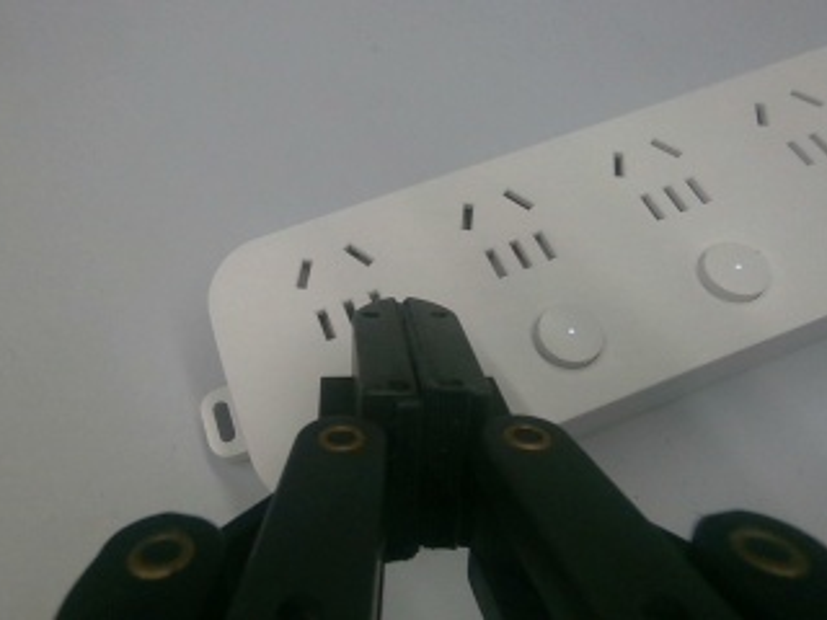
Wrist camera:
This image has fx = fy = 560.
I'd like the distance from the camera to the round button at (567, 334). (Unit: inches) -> 4.8 in
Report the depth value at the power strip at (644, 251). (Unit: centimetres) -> 13.1 cm
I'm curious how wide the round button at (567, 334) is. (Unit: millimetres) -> 14 mm
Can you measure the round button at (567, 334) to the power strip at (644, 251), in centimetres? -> 3.0 cm
